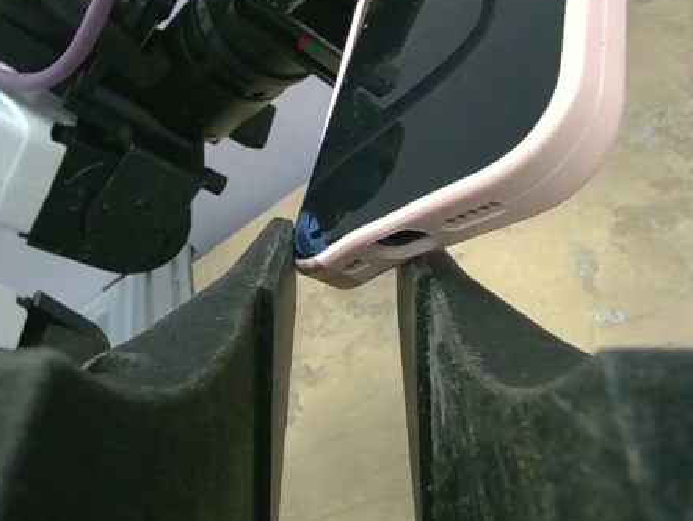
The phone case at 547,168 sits 7 cm from the gripper's fingertips.
